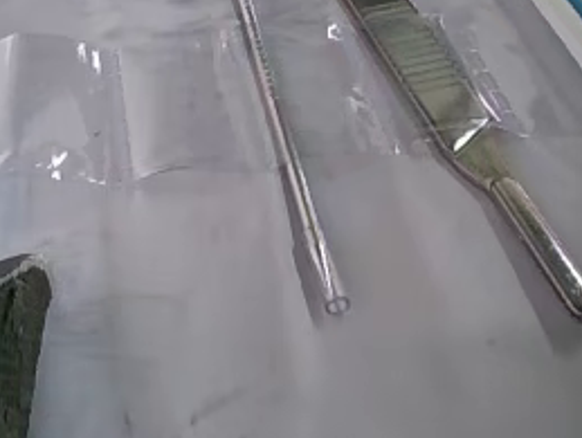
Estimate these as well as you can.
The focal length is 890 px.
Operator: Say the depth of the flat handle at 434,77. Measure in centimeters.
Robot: 12.6cm
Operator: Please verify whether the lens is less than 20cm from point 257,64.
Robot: yes
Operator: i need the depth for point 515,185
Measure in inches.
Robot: 4.4in
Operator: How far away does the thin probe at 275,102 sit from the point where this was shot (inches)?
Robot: 4.8in
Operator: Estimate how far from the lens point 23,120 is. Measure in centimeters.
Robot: 11.9cm
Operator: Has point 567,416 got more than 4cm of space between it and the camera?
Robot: yes
